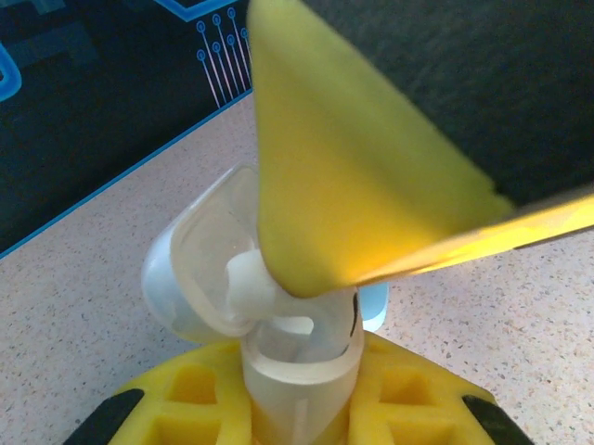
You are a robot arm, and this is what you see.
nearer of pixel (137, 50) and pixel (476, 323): pixel (476, 323)
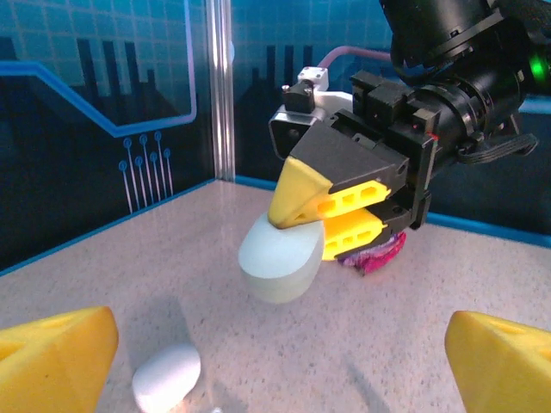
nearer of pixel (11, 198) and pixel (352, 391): pixel (352, 391)
